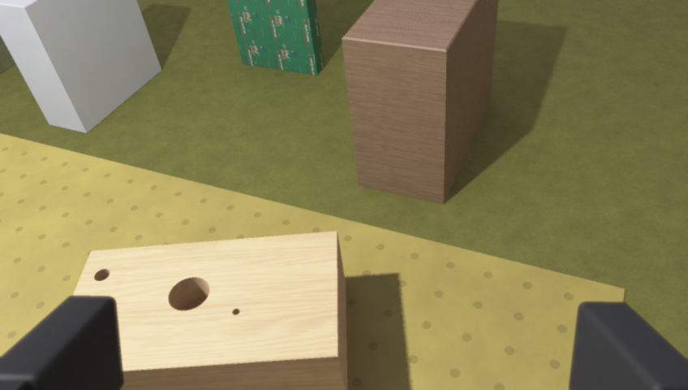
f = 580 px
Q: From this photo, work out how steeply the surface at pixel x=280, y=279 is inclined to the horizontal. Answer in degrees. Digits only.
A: 0
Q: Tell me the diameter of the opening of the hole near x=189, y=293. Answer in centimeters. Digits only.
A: 2.8
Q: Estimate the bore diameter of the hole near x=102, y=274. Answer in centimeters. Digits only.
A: 1.1
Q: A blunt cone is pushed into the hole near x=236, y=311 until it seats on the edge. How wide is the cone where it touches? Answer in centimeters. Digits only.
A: 0.5
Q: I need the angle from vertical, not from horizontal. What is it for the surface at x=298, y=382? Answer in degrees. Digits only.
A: 0
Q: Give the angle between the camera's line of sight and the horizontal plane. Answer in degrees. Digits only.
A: 42
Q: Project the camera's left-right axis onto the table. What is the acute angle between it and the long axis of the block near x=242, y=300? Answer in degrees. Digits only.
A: 1
